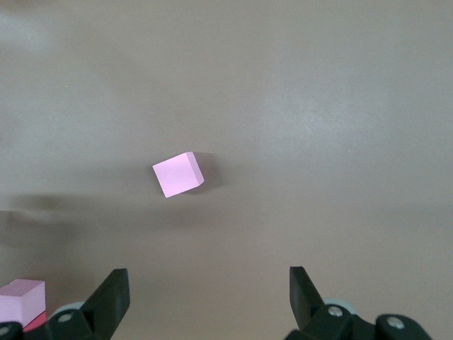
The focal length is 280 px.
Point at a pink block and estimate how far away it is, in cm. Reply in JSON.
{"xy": [178, 173], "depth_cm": 45.2}
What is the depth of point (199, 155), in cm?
50.8
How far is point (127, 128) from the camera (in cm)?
51.3
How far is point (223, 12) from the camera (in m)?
0.480
